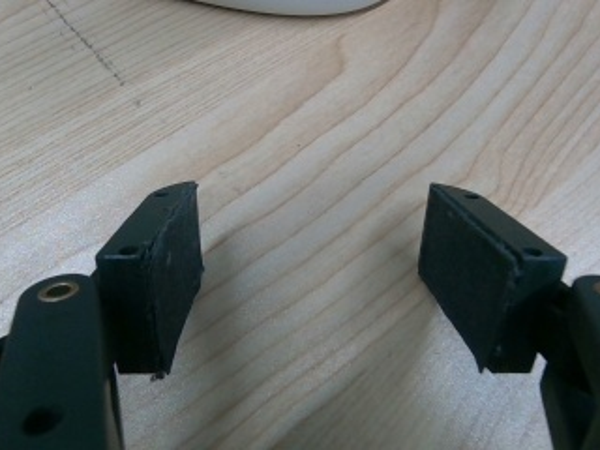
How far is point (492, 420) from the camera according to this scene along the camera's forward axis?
0.093 metres

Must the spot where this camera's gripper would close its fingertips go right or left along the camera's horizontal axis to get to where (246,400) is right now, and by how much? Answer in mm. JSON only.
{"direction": "left", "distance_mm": 18}

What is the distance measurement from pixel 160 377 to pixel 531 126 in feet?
0.435

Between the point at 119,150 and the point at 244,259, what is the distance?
53mm

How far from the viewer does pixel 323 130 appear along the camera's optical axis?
128mm

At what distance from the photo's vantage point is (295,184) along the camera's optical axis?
11.9cm

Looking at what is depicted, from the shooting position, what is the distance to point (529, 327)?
6.8cm

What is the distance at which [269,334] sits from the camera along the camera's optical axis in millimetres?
100

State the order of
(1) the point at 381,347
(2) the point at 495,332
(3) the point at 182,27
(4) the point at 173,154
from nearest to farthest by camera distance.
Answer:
(2) the point at 495,332 < (1) the point at 381,347 < (4) the point at 173,154 < (3) the point at 182,27

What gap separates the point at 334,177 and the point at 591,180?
0.078 metres

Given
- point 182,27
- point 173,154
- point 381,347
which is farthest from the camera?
point 182,27

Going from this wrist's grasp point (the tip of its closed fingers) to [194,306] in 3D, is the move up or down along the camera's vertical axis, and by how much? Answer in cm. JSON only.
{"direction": "down", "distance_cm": 1.9}

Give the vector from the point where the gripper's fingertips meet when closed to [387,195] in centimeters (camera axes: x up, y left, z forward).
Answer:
(1.0, -1.9, 0.7)

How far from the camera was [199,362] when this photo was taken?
0.096 metres

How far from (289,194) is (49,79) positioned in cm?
9.1

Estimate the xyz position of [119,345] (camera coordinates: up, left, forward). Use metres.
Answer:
(-0.022, 0.032, 0.071)

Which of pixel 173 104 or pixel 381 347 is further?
pixel 173 104

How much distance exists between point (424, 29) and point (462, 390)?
124 millimetres

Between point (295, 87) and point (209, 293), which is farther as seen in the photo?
point (295, 87)

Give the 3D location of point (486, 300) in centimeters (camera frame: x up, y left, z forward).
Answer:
(-1.3, -3.3, 7.2)

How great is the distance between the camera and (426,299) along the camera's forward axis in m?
0.106

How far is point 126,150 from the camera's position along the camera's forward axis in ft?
0.399

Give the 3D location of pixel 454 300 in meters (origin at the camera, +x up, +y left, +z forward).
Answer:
(-0.015, -0.031, 0.083)

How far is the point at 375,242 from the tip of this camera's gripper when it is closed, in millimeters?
15

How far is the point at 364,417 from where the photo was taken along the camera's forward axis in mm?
92

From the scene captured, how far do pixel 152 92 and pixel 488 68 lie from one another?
0.378 feet

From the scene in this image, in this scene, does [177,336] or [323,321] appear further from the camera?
[323,321]
